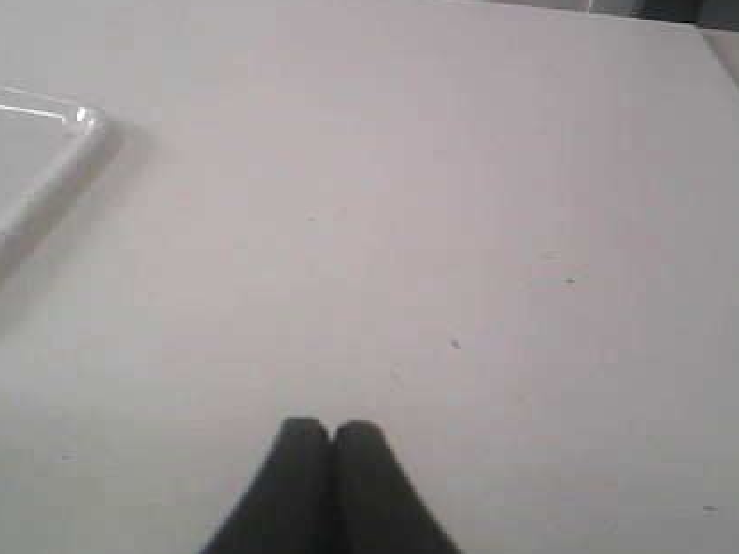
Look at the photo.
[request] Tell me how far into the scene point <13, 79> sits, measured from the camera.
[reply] 499 millimeters
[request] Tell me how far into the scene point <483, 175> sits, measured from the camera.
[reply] 473 millimeters
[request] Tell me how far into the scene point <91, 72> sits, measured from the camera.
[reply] 517 millimeters
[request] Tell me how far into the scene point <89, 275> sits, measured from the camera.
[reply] 377 millimeters
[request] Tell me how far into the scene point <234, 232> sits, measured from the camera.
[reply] 411 millimeters
